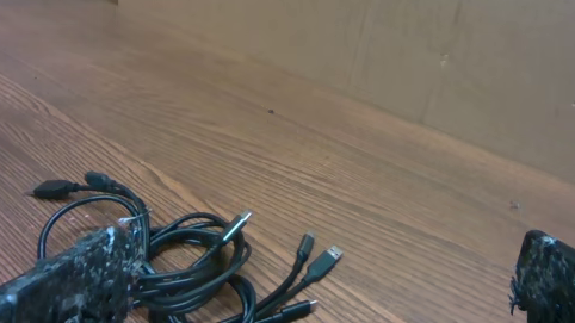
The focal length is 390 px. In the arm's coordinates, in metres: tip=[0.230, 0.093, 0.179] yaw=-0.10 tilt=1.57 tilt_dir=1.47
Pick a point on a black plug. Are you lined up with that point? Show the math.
Black plug: pixel (55, 190)
Spot straight below the gripper: below the picture
Gap right in the picture ≈ -0.219 m
Gap up in the picture ≈ 0.213 m
Picture right, in the arm's axes = (cos(yaw), sin(yaw)) = (cos(-0.10), sin(-0.10)) = (0.995, -0.100)
Picture up, in the arm's axes = (-sin(yaw), cos(yaw)) = (0.100, 0.995)
Move = gap right × picture right + gap up × picture up = -0.219 × (0.995, -0.100) + 0.213 × (0.100, 0.995) = (-0.197, 0.234) m
Goal = tip + move = (0.230, 0.093) + (-0.197, 0.234) = (0.033, 0.327) m
Distance to move = √((-0.197)² + 0.234²) = 0.306 m
Lined up (within 0.02 m)? 0.306 ≥ 0.02, so no
